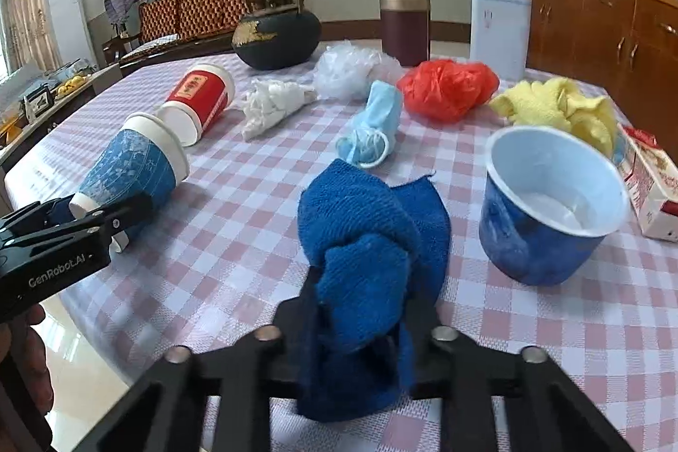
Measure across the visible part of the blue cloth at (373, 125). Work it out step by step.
Real size ≈ 3.5 cm
Edges: (355, 115), (395, 139)
Size in pixels = √((395 - 355)² + (139 - 115)²) = 47 px
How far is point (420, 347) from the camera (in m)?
0.075
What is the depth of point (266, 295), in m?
0.141
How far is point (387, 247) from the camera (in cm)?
9.9
